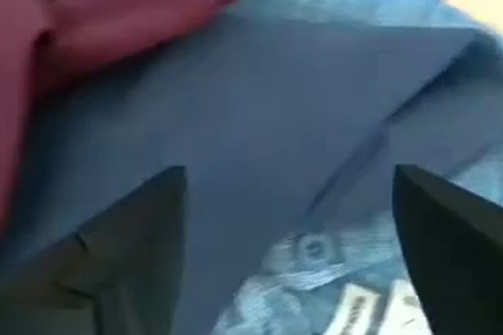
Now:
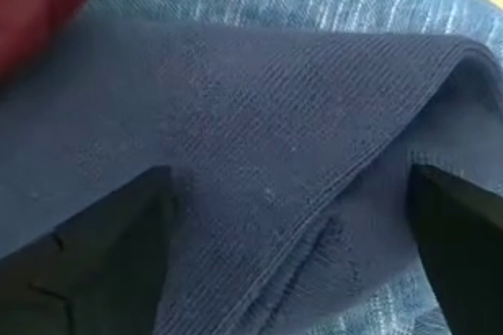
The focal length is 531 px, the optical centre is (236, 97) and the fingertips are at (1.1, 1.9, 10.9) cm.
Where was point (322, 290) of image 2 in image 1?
[372, 194]
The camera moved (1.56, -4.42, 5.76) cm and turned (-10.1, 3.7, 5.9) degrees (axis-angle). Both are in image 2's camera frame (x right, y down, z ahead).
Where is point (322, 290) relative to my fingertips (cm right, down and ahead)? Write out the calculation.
Same point in image 1: (372, 194)
Lens distortion: small
Corrected for the turn = (372, 194) rotated by (10.1, -3.7, -5.9) degrees = (339, 86)
Shift in y = 86 − 290 = -204 px
Pixels from centre = 86 − 97 = -11 px
Depth = (focal length × move down − pixels from centre × move ahead) ÷ shift = (531 × (-4.42) − (-11) × 5.76) ÷ (-204) = (-2347.02 − (-63.36)) ÷ (-204) = -2283.66 ÷ (-204) = 11.2 cm
Right of the camera = (x − centre x) × depth ÷ focal length = (322 − 236) × 11.2 ÷ 531 = 1.8 cm
Down from the camera = (y − centre y) × depth ÷ focal length = (290 − 97) × 11.2 ÷ 531 = 4.1 cm
From the fingertips = (right, down, depth) − fingertips = (1.8, 4.1, 11.2) − (1.1, 1.9, 10.9) = (0.7, 2.2, 0.3) cm
Is that point where the fingertips would close? no
